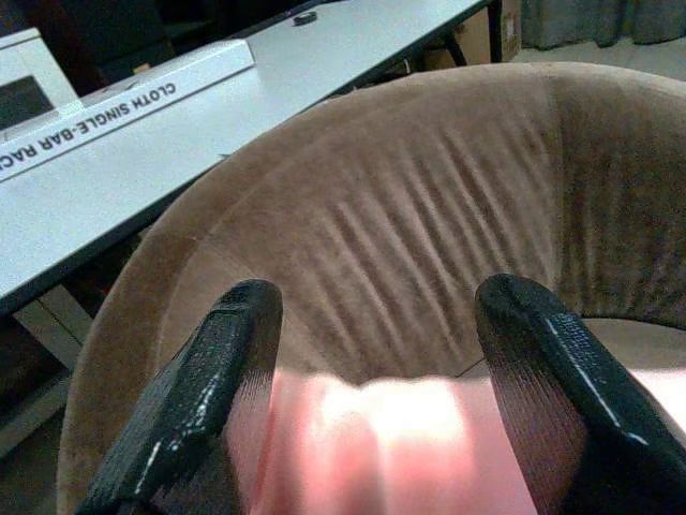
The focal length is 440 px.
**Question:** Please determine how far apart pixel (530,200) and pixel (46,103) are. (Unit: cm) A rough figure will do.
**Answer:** I get 101 cm.

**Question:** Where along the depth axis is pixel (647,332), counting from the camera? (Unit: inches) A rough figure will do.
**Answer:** Its depth is about 23 in.

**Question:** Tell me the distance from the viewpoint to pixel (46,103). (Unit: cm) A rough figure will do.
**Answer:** I'd say 95 cm.

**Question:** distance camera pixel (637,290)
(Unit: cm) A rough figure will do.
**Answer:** Pixel (637,290) sits about 57 cm away.

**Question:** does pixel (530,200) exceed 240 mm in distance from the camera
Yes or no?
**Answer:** yes

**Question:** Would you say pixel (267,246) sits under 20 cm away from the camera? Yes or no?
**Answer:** no

